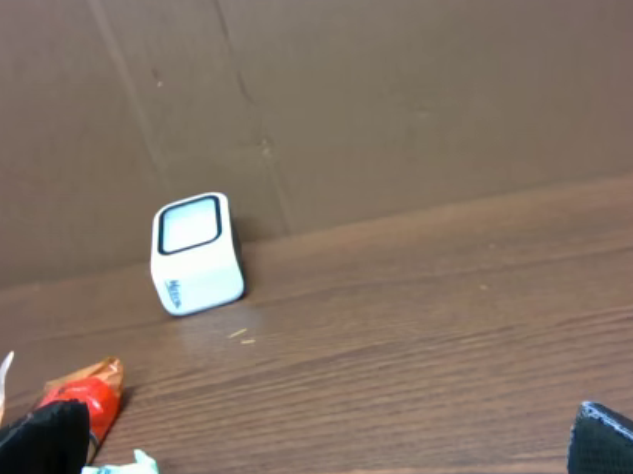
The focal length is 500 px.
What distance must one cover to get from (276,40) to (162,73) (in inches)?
5.63

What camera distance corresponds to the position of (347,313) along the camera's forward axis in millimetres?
462

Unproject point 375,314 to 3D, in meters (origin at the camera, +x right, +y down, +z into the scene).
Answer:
(0.053, 0.070, 0.448)

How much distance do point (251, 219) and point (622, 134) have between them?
0.45 metres

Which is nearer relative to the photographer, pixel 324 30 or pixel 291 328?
pixel 291 328

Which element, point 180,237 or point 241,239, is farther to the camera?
point 241,239

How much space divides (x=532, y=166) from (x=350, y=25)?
26.5 cm

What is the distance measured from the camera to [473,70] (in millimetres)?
544

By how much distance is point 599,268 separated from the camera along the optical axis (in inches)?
16.58

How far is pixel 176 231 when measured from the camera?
55.2 centimetres

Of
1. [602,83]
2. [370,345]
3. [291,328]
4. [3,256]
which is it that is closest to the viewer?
[370,345]

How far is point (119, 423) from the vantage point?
0.40 metres

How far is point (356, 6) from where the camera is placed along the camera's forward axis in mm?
532

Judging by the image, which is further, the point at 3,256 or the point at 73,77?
the point at 3,256

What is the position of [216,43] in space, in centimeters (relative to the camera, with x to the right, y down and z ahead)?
(-11.3, -21.8, 56.9)

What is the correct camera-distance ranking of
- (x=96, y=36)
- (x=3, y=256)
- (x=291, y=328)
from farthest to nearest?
(x=3, y=256) → (x=96, y=36) → (x=291, y=328)

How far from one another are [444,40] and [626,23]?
18.2 cm

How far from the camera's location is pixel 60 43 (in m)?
0.59

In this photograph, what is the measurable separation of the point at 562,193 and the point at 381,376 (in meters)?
0.34

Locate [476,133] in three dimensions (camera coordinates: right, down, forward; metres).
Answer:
(0.185, -0.120, 0.574)

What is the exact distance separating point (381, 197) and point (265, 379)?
0.30 metres

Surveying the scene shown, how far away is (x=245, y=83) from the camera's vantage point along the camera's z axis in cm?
58.5

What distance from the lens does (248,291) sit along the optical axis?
55.1 centimetres
